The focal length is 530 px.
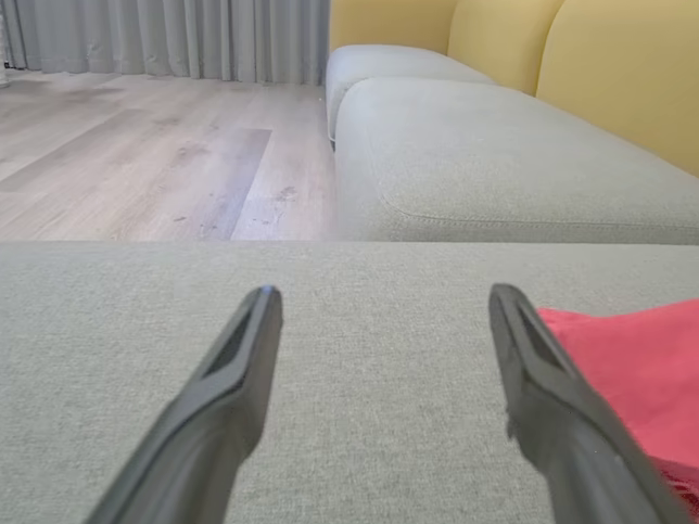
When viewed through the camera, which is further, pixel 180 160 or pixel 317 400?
pixel 180 160

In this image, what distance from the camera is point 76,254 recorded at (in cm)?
41.2

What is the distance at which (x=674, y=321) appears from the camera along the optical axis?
0.873ft

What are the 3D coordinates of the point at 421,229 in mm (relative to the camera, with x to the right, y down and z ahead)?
(86, -39, 618)

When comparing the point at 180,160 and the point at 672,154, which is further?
the point at 180,160

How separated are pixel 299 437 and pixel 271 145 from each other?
196.5 cm

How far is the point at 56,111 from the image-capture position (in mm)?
2468

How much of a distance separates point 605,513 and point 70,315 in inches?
12.84

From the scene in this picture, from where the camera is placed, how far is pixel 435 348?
29.5 centimetres

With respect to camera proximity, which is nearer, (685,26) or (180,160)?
(685,26)

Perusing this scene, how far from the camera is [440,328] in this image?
314 mm

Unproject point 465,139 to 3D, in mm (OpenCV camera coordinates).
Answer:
(184, -195, 827)

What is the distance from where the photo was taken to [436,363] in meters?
0.283

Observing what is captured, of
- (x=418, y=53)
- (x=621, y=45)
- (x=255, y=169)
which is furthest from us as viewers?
(x=418, y=53)

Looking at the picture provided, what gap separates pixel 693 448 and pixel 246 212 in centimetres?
135.8

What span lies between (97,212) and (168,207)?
0.584 ft

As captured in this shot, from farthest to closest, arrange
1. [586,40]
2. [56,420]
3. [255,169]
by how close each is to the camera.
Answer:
[255,169], [586,40], [56,420]

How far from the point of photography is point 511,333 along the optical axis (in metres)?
0.090

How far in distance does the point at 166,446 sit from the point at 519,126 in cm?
97.1

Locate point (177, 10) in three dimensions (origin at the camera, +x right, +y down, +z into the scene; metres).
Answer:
(-1.070, -1.577, 3.337)

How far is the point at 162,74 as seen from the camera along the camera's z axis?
3508 millimetres

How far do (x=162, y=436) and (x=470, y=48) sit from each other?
7.841 ft

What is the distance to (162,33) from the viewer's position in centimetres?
340.3
